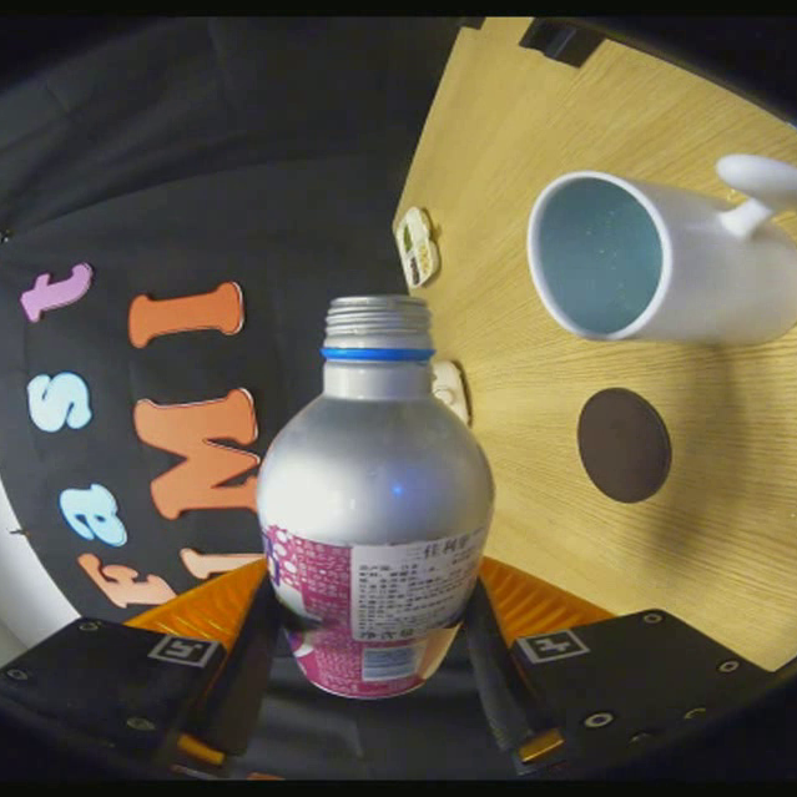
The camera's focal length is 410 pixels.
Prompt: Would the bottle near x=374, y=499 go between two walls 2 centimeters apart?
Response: No

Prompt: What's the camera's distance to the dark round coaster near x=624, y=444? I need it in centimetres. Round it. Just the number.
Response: 20

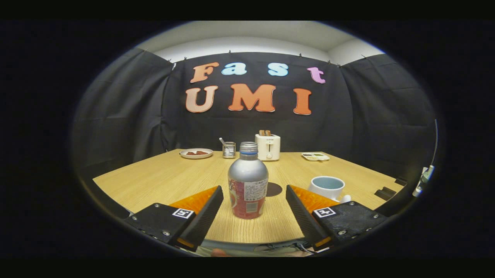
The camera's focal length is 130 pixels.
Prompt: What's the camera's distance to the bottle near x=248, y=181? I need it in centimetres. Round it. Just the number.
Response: 18

